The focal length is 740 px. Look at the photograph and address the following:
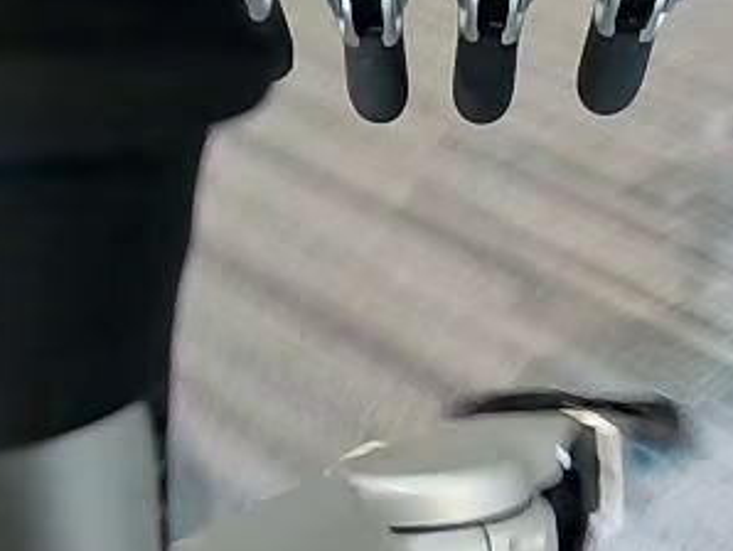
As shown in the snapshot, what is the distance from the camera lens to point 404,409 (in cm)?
61.5

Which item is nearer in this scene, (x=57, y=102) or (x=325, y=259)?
(x=57, y=102)

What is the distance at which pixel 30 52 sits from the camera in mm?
51

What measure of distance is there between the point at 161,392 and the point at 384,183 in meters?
0.589

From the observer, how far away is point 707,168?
559mm

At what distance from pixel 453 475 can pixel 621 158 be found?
371 millimetres

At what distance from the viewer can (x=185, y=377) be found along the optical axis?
69.6 cm

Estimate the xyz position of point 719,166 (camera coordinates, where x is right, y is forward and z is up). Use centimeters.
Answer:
(27.4, 55.6, 8.5)

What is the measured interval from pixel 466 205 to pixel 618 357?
0.178 m

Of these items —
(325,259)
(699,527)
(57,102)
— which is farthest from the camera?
(325,259)

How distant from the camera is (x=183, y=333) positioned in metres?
0.705

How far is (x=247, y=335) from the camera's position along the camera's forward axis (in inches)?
26.76

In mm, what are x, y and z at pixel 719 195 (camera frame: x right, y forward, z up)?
(273, 553, 62)

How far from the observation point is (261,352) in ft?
2.204

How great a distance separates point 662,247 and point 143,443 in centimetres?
55.0

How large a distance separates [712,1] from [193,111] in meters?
0.631

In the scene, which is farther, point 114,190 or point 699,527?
point 699,527

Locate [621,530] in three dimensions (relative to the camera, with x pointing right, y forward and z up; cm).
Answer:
(19.4, 54.7, -19.5)

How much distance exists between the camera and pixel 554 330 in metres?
0.581

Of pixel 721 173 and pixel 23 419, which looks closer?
pixel 23 419

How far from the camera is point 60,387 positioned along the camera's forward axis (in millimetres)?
65

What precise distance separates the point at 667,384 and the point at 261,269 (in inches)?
14.29

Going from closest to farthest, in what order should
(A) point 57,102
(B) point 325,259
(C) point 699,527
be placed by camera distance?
(A) point 57,102, (C) point 699,527, (B) point 325,259
